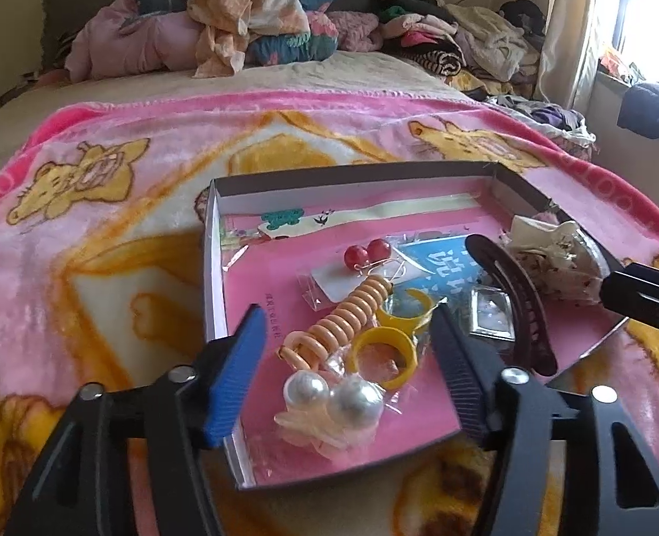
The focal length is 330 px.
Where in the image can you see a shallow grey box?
(219, 265)

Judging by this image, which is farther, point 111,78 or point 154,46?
point 111,78

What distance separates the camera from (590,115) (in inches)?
48.37

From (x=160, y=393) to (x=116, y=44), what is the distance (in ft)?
4.422

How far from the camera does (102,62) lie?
0.849 metres

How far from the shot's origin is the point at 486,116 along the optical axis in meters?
0.562

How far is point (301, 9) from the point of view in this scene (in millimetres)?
825

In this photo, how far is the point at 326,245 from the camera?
25.2 centimetres

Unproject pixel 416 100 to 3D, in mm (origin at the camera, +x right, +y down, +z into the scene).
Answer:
(182, -349, 610)

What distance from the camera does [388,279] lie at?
0.209m

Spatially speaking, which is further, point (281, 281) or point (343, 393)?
point (281, 281)

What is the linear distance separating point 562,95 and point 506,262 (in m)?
1.760

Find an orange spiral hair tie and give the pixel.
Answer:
[347, 314]

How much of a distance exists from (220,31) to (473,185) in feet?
3.127

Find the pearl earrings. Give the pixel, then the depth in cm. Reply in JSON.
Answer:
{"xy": [333, 396], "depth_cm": 13.1}

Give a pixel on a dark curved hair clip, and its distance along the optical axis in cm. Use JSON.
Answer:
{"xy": [512, 296], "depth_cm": 18.1}

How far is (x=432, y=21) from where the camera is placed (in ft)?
3.894

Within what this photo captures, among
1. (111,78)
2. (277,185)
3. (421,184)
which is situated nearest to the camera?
(277,185)

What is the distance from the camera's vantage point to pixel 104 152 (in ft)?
1.172

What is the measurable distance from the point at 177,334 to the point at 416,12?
1.750 m

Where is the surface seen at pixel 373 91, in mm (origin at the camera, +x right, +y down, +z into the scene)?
(92, -376, 628)
